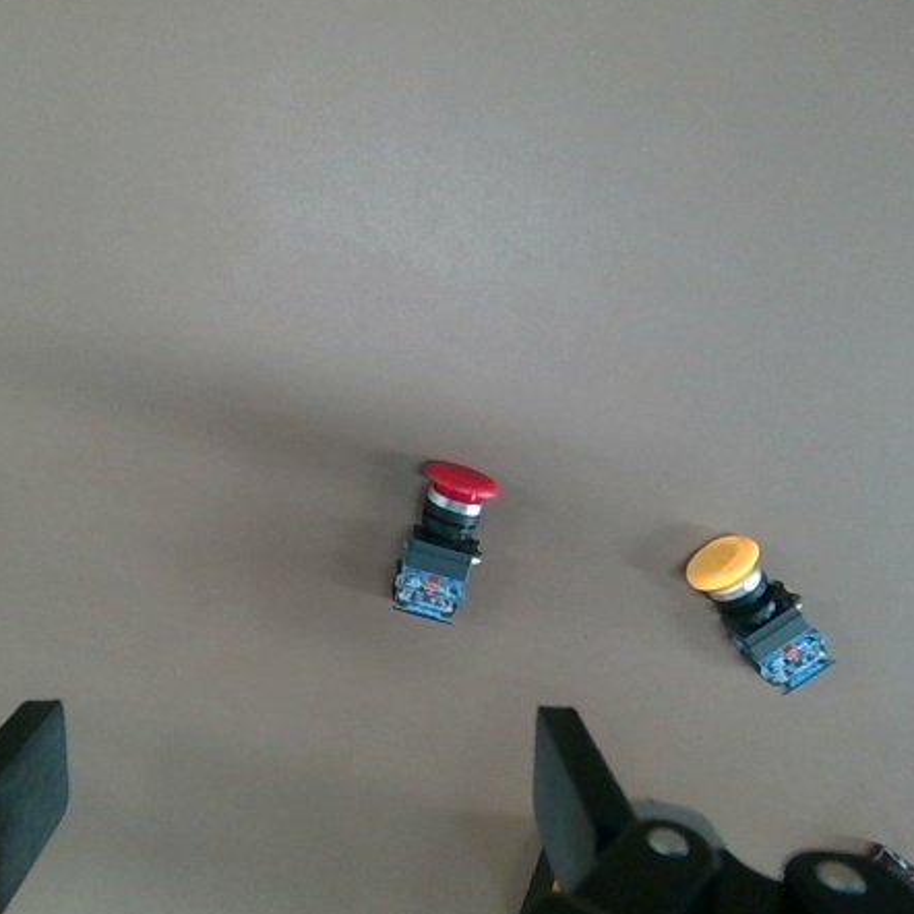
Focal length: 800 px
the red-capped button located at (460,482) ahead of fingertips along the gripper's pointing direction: 24.2 cm
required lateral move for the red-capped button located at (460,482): Right
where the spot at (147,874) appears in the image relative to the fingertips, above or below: Below
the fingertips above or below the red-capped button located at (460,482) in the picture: Below
